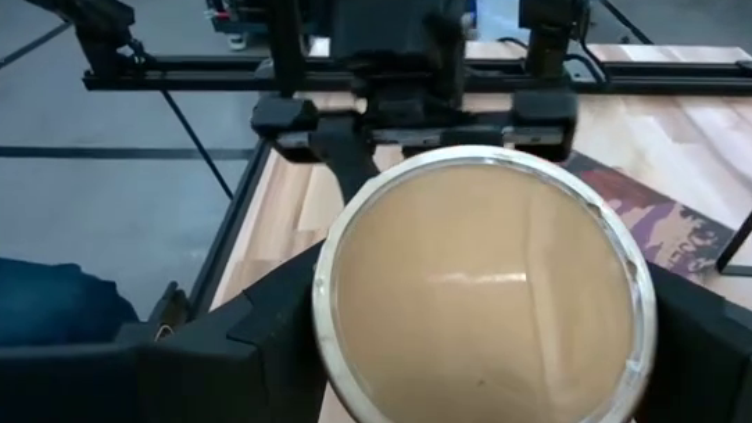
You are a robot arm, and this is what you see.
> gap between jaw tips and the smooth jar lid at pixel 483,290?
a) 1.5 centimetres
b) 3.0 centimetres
b
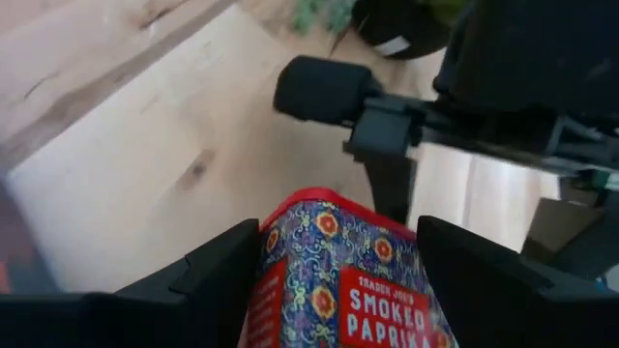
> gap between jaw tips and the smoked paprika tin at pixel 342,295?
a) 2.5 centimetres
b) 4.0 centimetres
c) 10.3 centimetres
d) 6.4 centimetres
a
